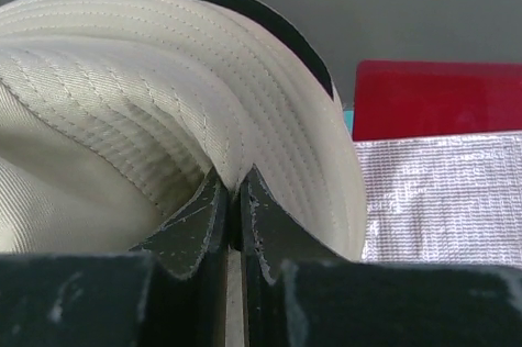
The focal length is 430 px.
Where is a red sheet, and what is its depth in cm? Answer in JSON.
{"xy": [467, 94], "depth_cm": 32.2}
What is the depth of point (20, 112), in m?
0.135
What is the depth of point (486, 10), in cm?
33.4
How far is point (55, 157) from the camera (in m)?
0.136
